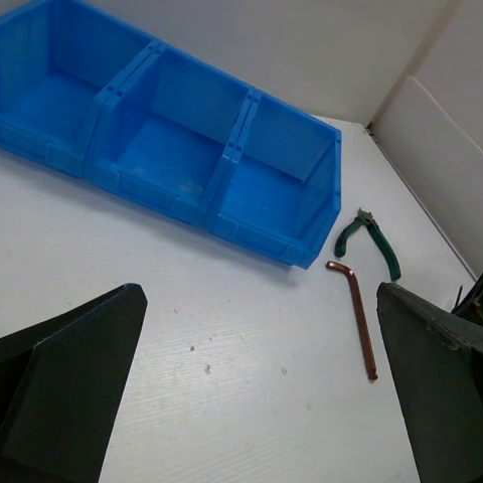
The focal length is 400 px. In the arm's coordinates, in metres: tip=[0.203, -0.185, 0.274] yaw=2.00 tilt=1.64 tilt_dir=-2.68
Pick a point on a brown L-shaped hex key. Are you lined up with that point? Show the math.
Brown L-shaped hex key: at (365, 341)
Where the gripper would land if lowered straight down: (137, 467)
Error right in the picture ≈ 0.256 m
Error up in the picture ≈ 0.174 m
Picture right, in the arm's axes = (cos(yaw), sin(yaw)) = (cos(2.00), sin(2.00)) = (-0.416, 0.909)
Picture up, in the arm's axes = (-sin(yaw), cos(yaw)) = (-0.909, -0.416)
Move = error right × picture right + error up × picture up = 0.256 × (-0.416, 0.909) + 0.174 × (-0.909, -0.416) = (-0.265, 0.160) m
New position = tip + move = (0.203, -0.185) + (-0.265, 0.160) = (-0.062, -0.025) m
Length of the move = √((-0.265)² + 0.160²) = 0.310 m
Lined up (within 0.02 m)? 0.310 ≥ 0.02, so no
